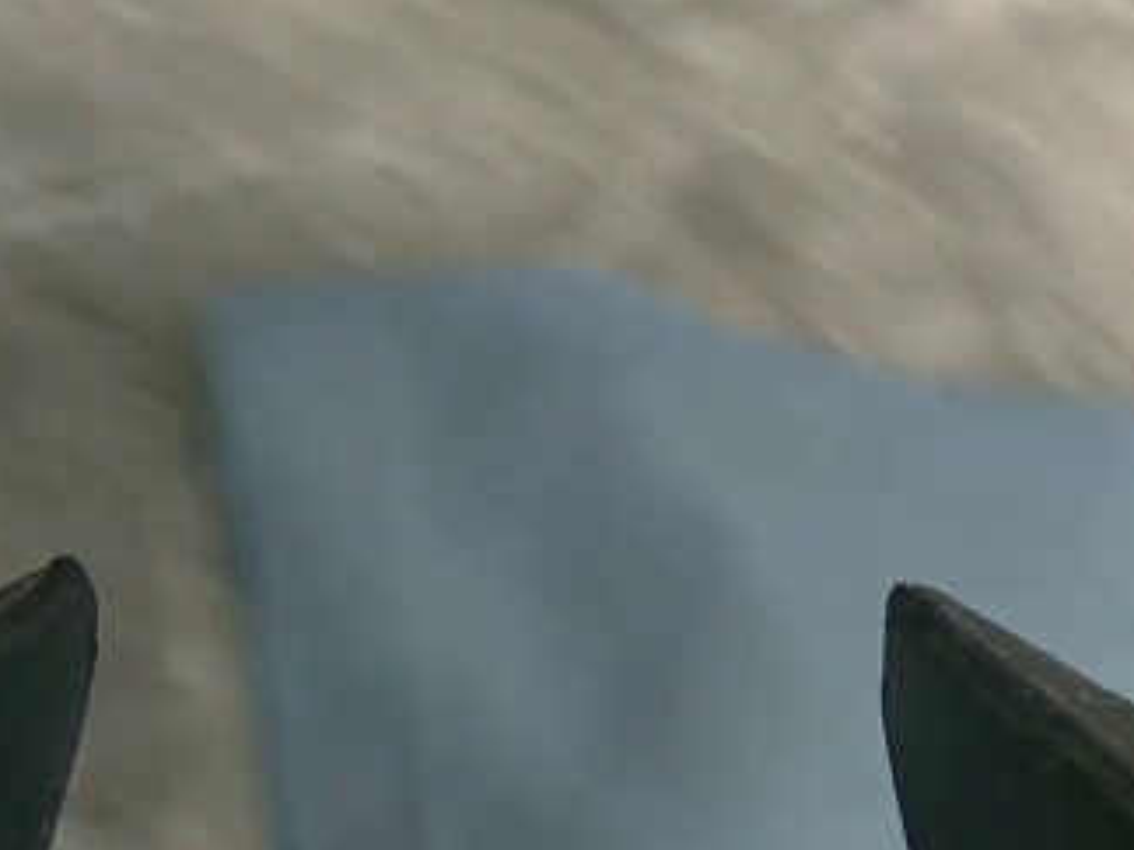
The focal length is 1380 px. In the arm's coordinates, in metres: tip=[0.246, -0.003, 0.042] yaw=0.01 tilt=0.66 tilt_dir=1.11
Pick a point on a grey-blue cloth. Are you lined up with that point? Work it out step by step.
Grey-blue cloth: at (579, 540)
Spot straight below the gripper: (407, 508)
Gap right in the picture ≈ 0.024 m
Gap up in the picture ≈ -0.006 m
Picture right, in the arm's axes = (cos(yaw), sin(yaw)) = (cos(0.01), sin(0.01)) = (1.000, 0.010)
Picture up, in the arm's axes = (-sin(yaw), cos(yaw)) = (-0.010, 1.000)
Move = gap right * picture right + gap up * picture up = 0.024 * (1.000, 0.010) + (-0.006) * (-0.010, 1.000) = (0.024, -0.006) m
New position = tip + move = (0.246, -0.003) + (0.024, -0.006) = (0.270, -0.009) m
Distance to move = sqrt(0.024^2 + (-0.006)^2) = 0.025 m
Lined up (within 0.02 m)? 0.025 >= 0.02, so no
